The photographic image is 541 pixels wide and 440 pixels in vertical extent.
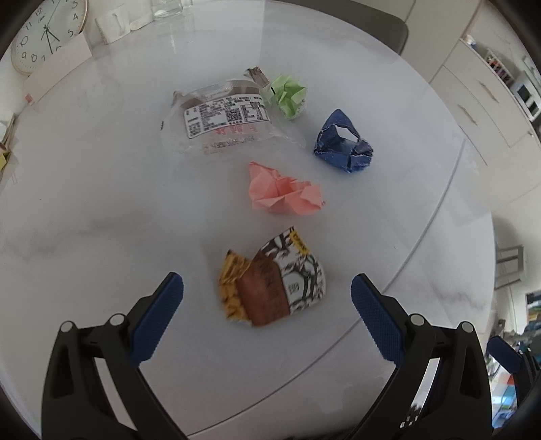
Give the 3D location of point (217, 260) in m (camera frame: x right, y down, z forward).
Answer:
(-0.033, 0.026, 0.134)

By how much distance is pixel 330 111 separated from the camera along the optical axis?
188 millimetres

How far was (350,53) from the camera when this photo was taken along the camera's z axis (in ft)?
0.822

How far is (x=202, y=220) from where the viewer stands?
142 mm

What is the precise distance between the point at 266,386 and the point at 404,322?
0.334ft

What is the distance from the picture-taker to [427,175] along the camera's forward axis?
0.178 metres

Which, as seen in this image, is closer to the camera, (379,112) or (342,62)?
(379,112)

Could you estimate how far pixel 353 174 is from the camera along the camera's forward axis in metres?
0.165

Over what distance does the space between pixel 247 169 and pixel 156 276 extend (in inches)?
4.08

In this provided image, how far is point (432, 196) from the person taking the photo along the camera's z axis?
0.557ft

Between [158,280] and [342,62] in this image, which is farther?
[342,62]

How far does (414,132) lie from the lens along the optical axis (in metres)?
0.198

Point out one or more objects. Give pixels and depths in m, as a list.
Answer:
- snack wrapper [272,282]: 0.110 m

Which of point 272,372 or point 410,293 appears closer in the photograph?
point 272,372

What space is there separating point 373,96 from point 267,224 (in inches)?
8.85

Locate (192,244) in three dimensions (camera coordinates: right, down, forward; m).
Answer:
(-0.051, 0.016, 0.136)

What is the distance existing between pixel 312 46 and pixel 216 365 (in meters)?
0.416

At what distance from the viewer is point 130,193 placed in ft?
0.470
